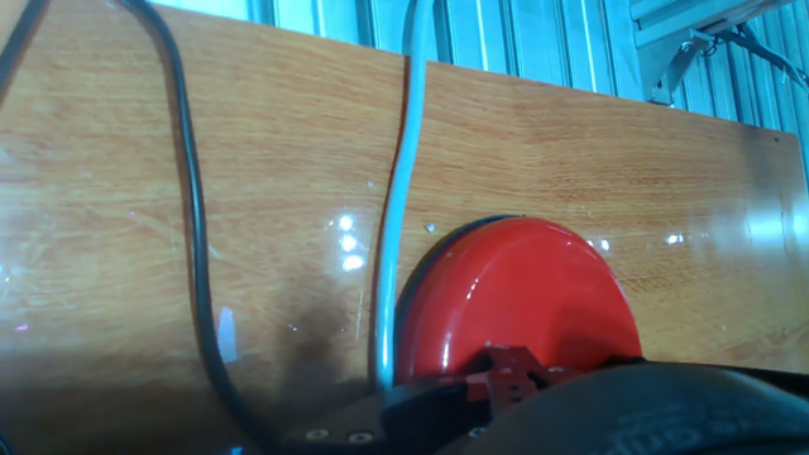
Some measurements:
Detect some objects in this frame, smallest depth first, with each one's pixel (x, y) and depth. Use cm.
1. black cable: [214, 365]; 17.7 cm
2. light blue cable: [407, 153]; 23.2 cm
3. black cable: [746, 37]; 48.3 cm

